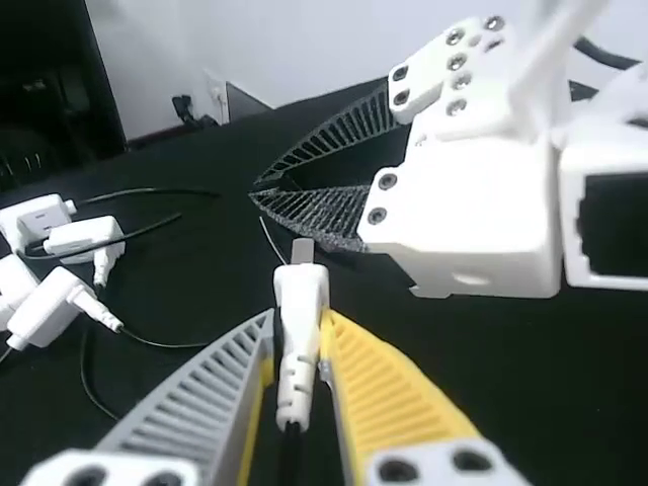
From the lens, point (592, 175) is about 9.6 cm away.
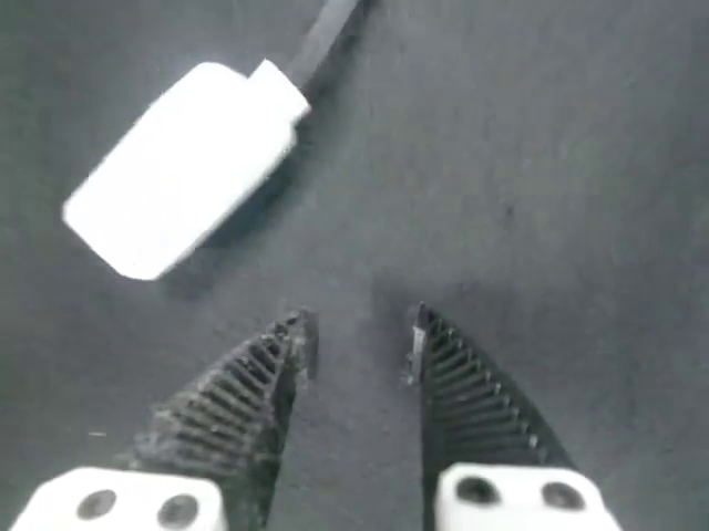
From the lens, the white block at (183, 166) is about 12.0 cm away.
